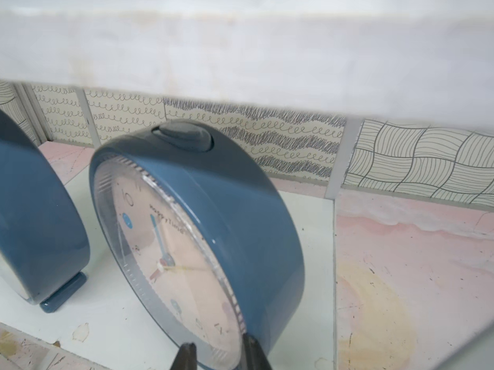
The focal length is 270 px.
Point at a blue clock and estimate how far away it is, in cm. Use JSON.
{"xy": [197, 224], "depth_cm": 8.8}
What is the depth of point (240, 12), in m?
0.036
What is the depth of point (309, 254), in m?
0.220
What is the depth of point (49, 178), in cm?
14.4
